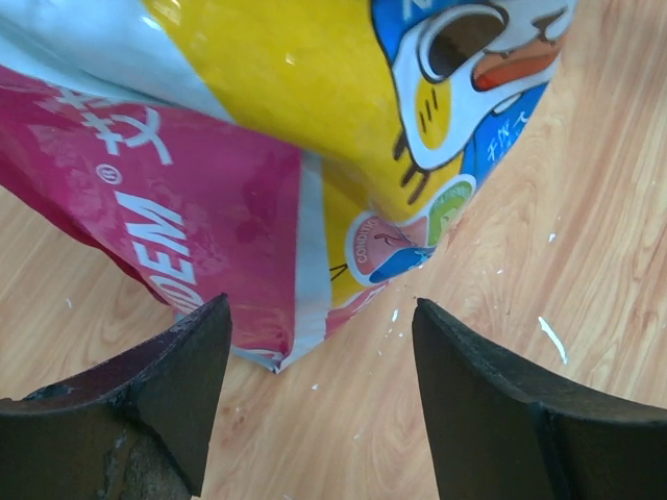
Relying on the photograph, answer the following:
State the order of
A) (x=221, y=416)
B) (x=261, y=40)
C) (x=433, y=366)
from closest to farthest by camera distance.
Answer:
1. (x=261, y=40)
2. (x=433, y=366)
3. (x=221, y=416)

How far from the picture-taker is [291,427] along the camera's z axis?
28.2 centimetres

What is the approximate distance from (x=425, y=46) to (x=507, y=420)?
77 millimetres

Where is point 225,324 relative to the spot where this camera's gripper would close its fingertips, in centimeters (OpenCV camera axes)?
(-2.9, 0.4, -1.1)

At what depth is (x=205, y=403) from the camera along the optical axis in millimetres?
115

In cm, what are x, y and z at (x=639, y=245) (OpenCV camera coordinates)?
(21.6, -0.3, 32.0)

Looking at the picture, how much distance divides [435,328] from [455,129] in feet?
0.17

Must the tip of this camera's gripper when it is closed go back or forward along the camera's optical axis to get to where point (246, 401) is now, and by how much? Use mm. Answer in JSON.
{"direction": "forward", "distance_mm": 136}

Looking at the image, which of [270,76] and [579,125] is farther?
[579,125]

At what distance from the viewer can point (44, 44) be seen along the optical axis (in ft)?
0.26

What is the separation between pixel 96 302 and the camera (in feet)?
0.98

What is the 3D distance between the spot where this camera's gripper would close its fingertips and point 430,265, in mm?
178

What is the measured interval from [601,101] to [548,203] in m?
0.10

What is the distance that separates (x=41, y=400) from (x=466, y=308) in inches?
10.75

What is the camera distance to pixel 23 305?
296 mm

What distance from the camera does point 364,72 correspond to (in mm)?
91

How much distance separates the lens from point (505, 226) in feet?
1.05

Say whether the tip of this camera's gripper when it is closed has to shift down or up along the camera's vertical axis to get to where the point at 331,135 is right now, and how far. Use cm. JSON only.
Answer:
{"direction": "up", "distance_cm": 4.3}

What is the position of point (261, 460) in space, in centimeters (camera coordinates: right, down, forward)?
(-4.5, 13.1, 27.7)

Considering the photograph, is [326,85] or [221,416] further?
[221,416]

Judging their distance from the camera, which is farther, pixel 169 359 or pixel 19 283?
pixel 19 283

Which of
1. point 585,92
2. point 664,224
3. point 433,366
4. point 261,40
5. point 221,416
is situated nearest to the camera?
point 261,40

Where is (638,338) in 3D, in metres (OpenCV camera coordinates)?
(0.205, 0.059, 0.303)

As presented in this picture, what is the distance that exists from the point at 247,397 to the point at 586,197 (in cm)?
27.6

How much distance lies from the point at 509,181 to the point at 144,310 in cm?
27.2

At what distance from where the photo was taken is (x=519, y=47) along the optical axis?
0.384ft

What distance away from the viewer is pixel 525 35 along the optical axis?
0.377 ft
